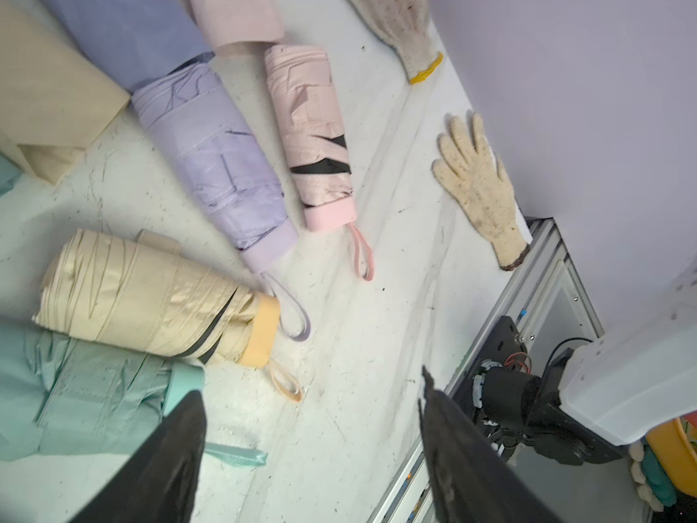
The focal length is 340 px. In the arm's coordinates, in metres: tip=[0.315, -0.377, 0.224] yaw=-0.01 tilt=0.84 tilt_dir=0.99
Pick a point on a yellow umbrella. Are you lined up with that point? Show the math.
Yellow umbrella: at (140, 298)
Going straight down, the gripper lands at: (202, 342)
Error right in the image ≈ -0.040 m
Error up in the image ≈ 0.029 m
Image right, in the arm's axes = (cos(yaw), sin(yaw)) = (cos(-0.01), sin(-0.01)) = (1.000, -0.010)
Image up, in the arm's axes = (-sin(yaw), cos(yaw)) = (0.010, 1.000)
Move = error right * image right + error up * image up = -0.040 * (1.000, -0.010) + 0.029 * (0.010, 1.000) = (-0.040, 0.029) m
Target = tip + move = (0.315, -0.377) + (-0.040, 0.029) = (0.275, -0.348) m
Distance to move = sqrt((-0.040)^2 + 0.029^2) = 0.049 m
Lined up (within 0.02 m)? 0.049 >= 0.02, so no
